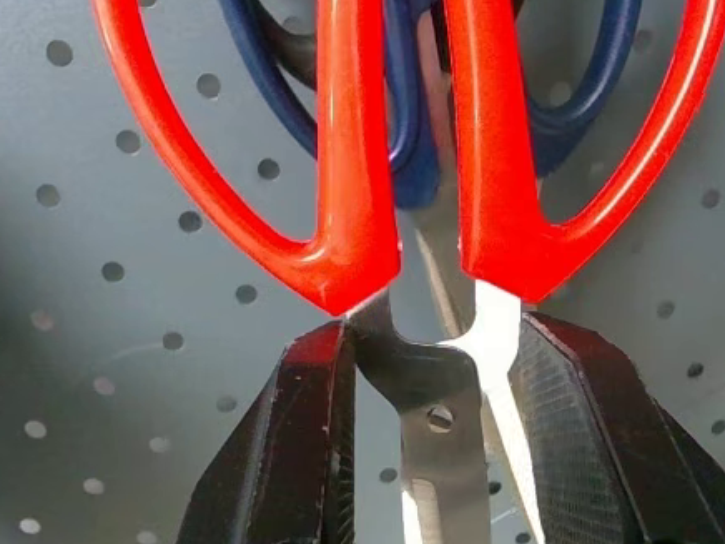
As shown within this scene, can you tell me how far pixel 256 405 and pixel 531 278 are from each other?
4.2cm

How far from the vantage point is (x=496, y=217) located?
0.295 ft

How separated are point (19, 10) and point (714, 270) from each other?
21.5 centimetres

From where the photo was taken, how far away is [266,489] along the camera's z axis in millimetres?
66

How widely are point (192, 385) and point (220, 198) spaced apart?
0.387ft

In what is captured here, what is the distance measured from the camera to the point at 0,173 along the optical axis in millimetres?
177

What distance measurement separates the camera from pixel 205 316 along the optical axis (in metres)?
0.20

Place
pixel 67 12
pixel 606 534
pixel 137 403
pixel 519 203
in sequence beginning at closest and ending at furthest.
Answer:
pixel 606 534, pixel 519 203, pixel 67 12, pixel 137 403

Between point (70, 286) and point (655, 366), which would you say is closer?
point (70, 286)

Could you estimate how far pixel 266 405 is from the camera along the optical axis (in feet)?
0.25

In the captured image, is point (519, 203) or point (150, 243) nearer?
point (519, 203)

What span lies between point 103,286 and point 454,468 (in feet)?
0.41

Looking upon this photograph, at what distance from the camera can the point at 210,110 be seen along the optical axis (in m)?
0.17

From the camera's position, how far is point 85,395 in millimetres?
202

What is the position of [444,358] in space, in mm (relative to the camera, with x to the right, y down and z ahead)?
(13, 14, 102)

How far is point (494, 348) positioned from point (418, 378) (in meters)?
0.01

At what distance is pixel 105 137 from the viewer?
17.5 centimetres

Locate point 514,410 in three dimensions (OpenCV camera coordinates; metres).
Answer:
(0.024, 0.022, 0.105)

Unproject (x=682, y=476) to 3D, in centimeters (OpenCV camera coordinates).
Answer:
(3.2, 2.1, 6.4)

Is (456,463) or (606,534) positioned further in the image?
(456,463)

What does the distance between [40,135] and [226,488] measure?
14.1cm

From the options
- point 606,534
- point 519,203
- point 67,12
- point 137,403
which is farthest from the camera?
point 137,403

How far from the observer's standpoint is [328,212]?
9.3 cm
